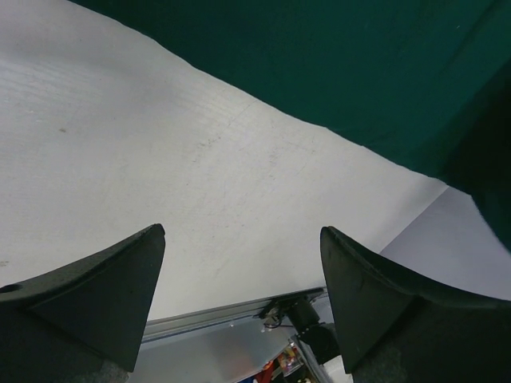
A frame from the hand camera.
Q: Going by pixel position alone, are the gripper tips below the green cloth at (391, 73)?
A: Yes.
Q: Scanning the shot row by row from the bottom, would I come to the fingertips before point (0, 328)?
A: No.
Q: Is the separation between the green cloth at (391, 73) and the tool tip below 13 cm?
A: No.
